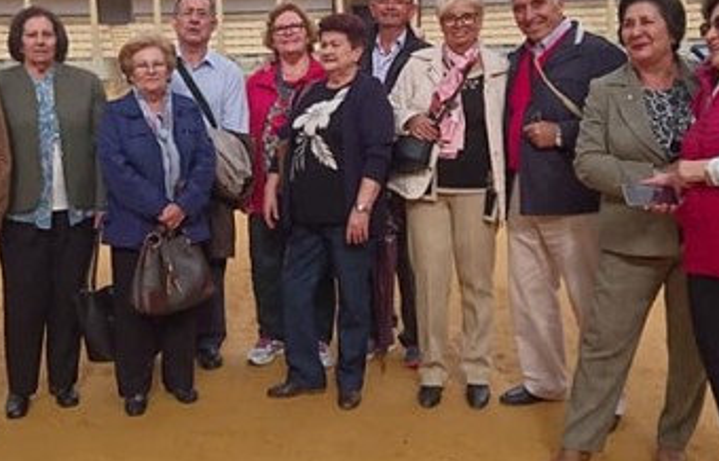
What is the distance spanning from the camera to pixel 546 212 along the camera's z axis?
373 cm

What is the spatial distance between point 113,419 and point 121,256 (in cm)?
76

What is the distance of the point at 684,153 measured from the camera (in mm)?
2974

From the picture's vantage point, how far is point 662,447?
355 centimetres

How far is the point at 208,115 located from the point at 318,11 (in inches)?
1173

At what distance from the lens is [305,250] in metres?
4.15

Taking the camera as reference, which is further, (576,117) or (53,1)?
(53,1)

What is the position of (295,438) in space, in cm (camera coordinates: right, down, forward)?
(-29, 90, 382)

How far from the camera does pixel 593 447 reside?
342cm

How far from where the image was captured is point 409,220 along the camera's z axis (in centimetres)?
415

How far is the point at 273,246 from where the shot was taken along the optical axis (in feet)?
15.4

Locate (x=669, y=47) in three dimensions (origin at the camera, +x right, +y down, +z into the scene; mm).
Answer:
(1154, -690, 3246)

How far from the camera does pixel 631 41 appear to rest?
3.22 metres

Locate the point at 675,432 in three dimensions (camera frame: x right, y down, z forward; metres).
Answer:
(1.22, 0.77, 3.53)

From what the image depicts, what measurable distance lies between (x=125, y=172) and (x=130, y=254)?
1.34 feet

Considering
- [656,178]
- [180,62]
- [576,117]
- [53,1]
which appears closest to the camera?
[656,178]

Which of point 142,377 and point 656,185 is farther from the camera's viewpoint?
point 142,377

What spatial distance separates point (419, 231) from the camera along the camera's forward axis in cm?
408

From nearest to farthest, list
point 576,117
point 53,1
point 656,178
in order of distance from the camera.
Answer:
point 656,178 → point 576,117 → point 53,1

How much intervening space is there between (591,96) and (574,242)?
714 mm

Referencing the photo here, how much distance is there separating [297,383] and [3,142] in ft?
5.98

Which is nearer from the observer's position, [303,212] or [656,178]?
[656,178]

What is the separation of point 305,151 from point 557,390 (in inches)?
63.8
